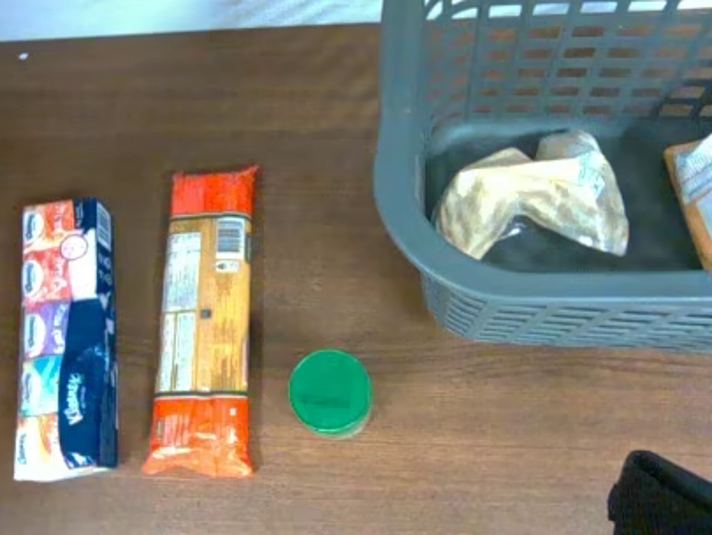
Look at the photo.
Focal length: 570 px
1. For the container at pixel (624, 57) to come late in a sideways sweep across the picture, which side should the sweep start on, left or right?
left
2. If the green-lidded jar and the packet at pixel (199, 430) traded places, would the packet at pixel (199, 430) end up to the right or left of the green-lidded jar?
right
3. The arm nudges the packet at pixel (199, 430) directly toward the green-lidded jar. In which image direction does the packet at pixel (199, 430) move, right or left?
right
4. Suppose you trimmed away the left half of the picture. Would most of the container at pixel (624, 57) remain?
yes
